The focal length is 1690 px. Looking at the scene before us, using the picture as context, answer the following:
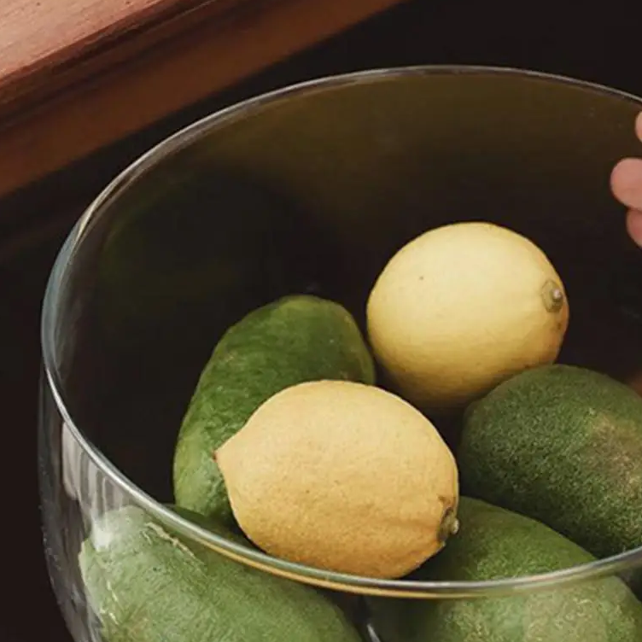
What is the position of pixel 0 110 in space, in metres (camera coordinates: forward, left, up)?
(0.64, 0.12, 0.08)

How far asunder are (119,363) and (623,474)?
0.20 metres

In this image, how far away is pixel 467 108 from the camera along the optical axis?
678 mm

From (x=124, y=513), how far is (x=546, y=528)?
0.46 ft

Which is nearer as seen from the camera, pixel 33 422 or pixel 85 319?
pixel 85 319

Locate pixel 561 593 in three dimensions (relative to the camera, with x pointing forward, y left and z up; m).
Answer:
(0.47, -0.07, -0.08)

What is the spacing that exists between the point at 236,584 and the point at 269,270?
212 millimetres

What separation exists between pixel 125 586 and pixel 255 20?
0.32 meters

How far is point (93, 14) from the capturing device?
63cm

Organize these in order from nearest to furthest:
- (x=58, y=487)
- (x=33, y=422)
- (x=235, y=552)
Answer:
(x=235, y=552) < (x=58, y=487) < (x=33, y=422)

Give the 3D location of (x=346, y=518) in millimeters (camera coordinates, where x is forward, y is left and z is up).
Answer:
(536, -8, -63)

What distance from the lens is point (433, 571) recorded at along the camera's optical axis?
56cm

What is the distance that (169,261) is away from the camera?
2.17ft

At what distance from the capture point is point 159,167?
0.65 m

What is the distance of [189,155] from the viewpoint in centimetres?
65

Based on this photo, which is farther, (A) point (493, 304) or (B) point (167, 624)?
(A) point (493, 304)

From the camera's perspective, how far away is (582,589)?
0.47 m

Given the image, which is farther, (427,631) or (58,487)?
(58,487)

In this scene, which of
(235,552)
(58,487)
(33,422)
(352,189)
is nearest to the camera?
(235,552)

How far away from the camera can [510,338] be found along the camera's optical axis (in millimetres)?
619

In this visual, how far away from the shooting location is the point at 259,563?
0.47 m

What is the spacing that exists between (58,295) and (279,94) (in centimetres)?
12

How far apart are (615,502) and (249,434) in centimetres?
12
